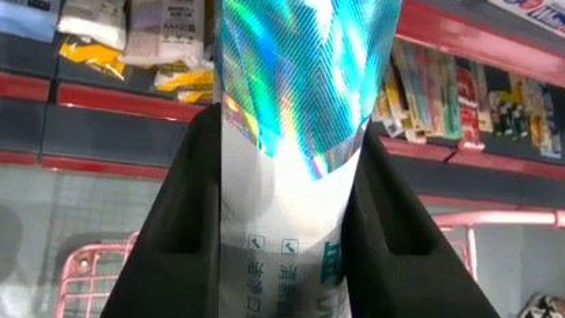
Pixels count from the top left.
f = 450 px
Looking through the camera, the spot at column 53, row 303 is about 1.030 metres away.
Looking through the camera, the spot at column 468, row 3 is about 0.470 metres away.
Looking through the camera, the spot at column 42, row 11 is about 0.595 metres away.
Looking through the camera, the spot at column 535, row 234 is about 1.870 metres away.
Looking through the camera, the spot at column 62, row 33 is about 0.636 metres away.
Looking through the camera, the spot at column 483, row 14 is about 0.482 metres away.
